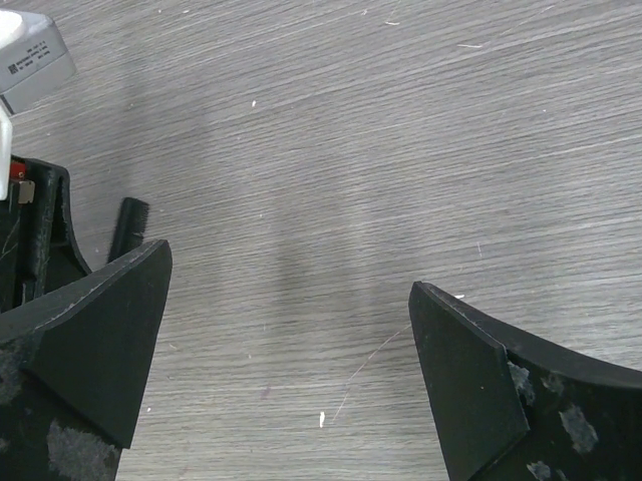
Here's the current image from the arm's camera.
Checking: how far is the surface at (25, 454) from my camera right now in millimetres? 72 millimeters
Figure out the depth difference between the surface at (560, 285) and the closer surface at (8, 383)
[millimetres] 158 millimeters
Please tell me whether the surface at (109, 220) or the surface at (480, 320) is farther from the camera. the surface at (109, 220)
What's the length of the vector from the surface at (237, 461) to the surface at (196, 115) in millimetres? 218 millimeters
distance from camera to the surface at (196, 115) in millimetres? 283 millimeters
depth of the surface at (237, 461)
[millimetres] 250 millimeters
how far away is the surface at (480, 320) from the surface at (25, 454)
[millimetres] 99 millimeters
